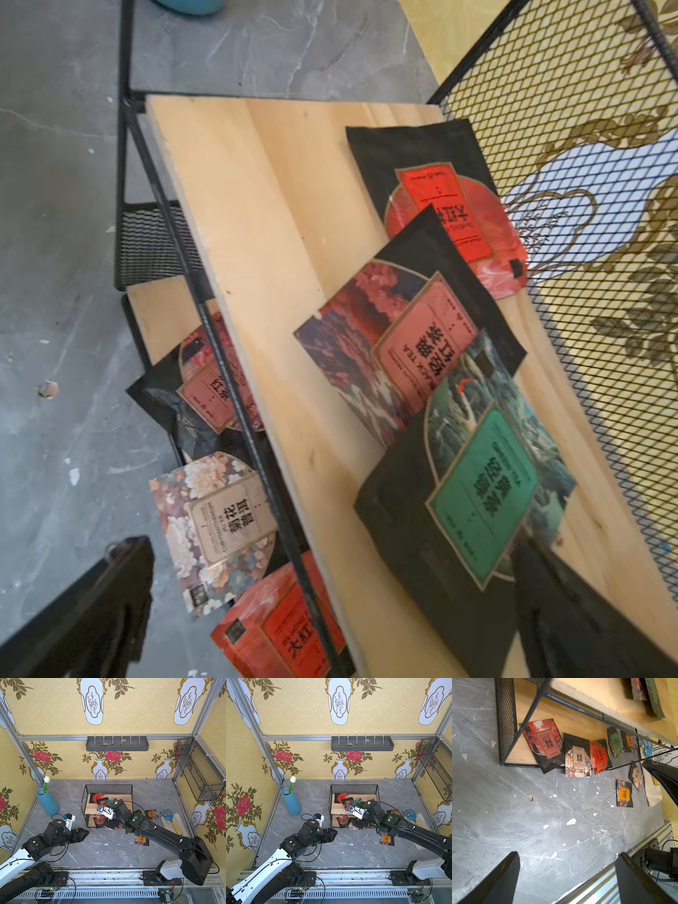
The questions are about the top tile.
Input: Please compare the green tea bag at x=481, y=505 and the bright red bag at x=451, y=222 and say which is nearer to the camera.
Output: green tea bag
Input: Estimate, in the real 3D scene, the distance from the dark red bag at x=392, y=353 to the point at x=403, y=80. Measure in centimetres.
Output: 48
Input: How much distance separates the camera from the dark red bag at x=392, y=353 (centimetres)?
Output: 14
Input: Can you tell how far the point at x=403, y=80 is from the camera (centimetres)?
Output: 50
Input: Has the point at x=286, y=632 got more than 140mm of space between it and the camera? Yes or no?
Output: yes
